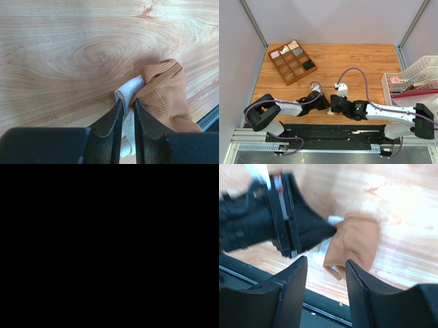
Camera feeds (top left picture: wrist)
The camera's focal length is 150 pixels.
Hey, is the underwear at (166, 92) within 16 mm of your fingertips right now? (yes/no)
No
